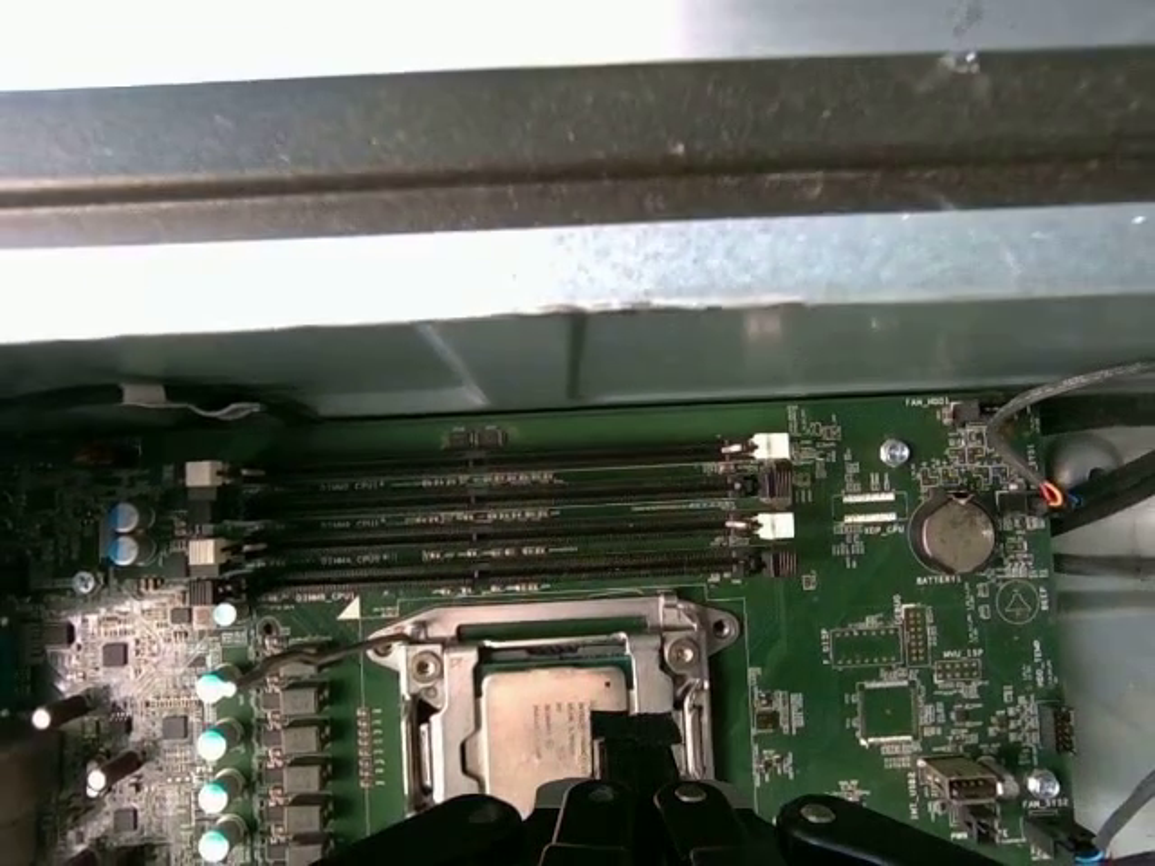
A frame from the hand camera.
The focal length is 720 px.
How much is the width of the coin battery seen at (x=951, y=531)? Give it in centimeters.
2.3 cm

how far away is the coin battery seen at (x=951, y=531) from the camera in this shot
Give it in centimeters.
Maybe 19.5 cm.

